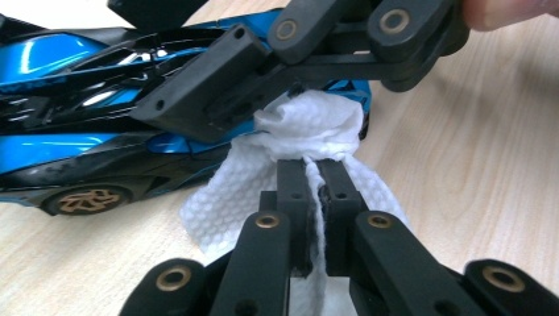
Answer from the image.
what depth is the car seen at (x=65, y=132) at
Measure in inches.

It's about 3 in away.

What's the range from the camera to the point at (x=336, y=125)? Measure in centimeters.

Around 9 cm.

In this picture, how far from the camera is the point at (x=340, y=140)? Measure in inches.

The camera is 3 in from the point at (x=340, y=140).

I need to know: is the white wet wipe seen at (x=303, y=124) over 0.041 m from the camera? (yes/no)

Yes

